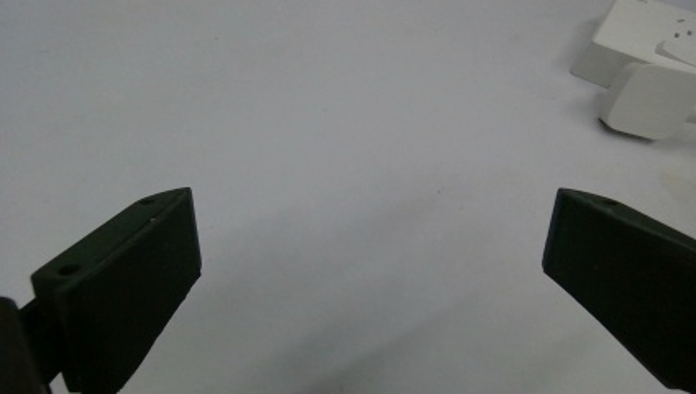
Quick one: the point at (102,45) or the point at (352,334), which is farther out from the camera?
point at (102,45)

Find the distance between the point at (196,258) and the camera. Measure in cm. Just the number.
8.7

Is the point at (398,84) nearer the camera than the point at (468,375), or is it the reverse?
point at (468,375)

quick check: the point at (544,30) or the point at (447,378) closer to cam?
point at (447,378)

